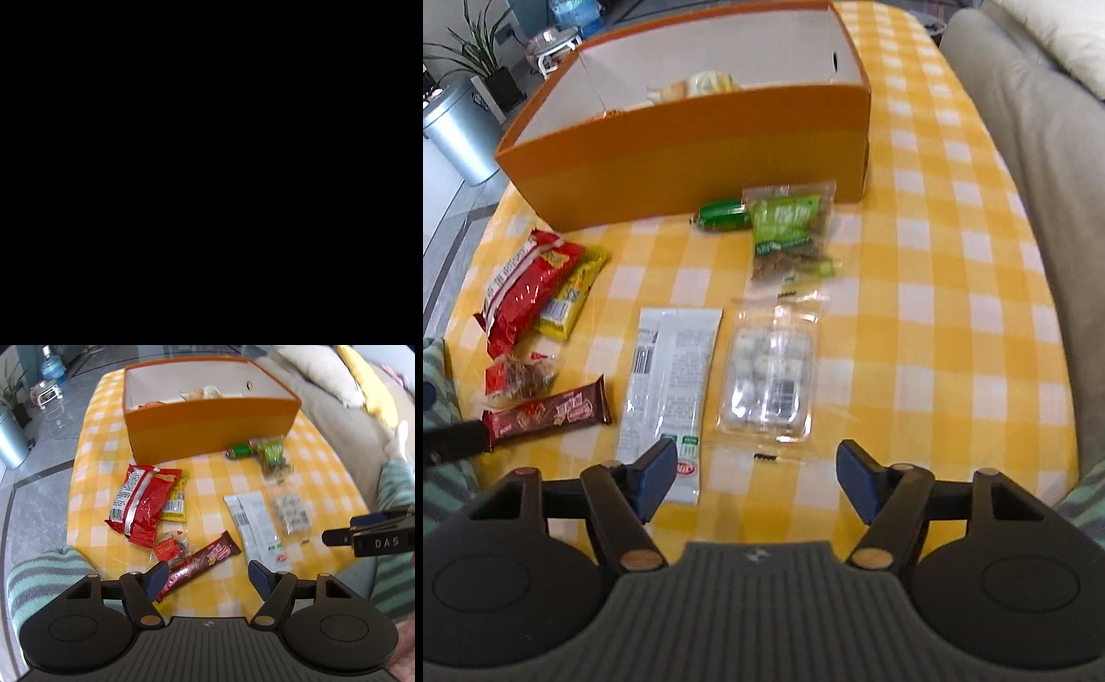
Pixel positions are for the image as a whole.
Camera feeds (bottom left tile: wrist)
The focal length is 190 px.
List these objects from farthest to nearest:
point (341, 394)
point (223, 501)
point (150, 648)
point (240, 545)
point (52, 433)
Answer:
point (52, 433) → point (341, 394) → point (223, 501) → point (240, 545) → point (150, 648)

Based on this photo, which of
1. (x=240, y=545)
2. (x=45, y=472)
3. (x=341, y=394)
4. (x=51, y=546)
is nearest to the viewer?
(x=240, y=545)

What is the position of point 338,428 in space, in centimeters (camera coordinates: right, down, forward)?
(43.9, -30.3, 49.1)

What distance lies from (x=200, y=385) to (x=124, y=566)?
16.69 inches

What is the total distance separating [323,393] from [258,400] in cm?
58.8

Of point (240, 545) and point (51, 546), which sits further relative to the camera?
point (51, 546)

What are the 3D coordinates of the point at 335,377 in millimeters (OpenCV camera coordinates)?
(516, -574, 497)

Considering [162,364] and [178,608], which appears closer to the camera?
[178,608]

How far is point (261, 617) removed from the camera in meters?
0.063

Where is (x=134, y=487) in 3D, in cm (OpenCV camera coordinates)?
(-10.2, -4.2, 25.0)

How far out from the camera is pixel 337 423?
496 millimetres

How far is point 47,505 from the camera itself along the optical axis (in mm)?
680

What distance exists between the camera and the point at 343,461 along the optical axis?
48.1 cm

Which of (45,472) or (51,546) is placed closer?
(51,546)

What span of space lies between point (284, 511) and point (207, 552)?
0.135 metres

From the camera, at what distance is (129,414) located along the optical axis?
20.6 cm

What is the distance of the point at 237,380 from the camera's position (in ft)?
1.301

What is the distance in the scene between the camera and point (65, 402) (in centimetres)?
107.4

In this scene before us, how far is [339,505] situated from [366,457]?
1.033 feet

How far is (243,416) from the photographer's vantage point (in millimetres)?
271

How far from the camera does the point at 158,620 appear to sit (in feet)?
0.200

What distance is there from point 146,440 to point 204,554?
0.182m

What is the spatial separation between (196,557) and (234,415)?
214 mm
